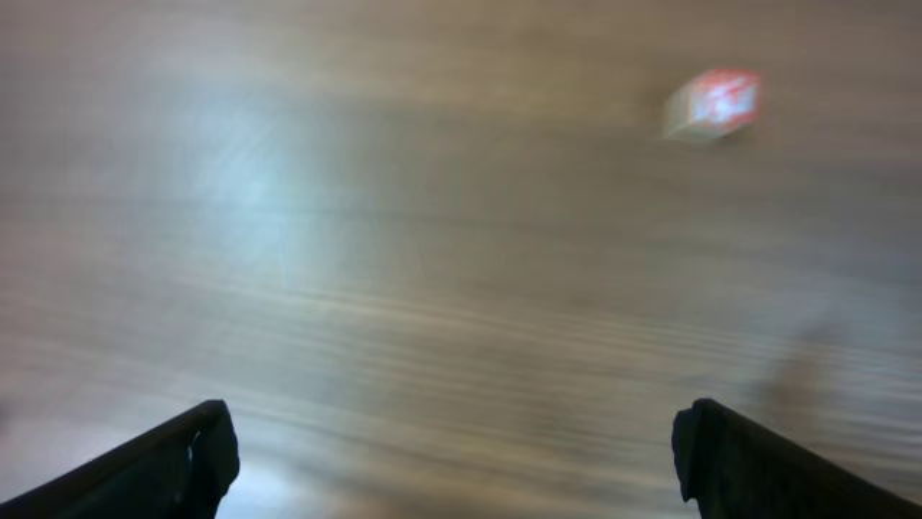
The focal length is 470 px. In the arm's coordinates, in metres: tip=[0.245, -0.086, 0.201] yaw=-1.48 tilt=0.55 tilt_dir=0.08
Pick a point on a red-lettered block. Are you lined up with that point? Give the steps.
Red-lettered block: at (712, 107)
Spot straight below the gripper: (457, 343)
Offset right in the image ≈ 0.157 m
Offset up in the image ≈ 0.150 m
Image right, in the arm's axes = (cos(yaw), sin(yaw)) = (cos(-1.48), sin(-1.48)) = (0.091, -0.996)
Image up, in the arm's axes = (-sin(yaw), cos(yaw)) = (0.996, 0.091)
Move = offset right × image right + offset up × image up = 0.157 × (0.091, -0.996) + 0.150 × (0.996, 0.091) = (0.164, -0.143) m
Goal = tip + move = (0.245, -0.086) + (0.164, -0.143) = (0.409, -0.229) m
Length of the move = √(0.164² + (-0.143)²) = 0.218 m
Lined up (within 0.02 m)? 0.218 ≥ 0.02, so no
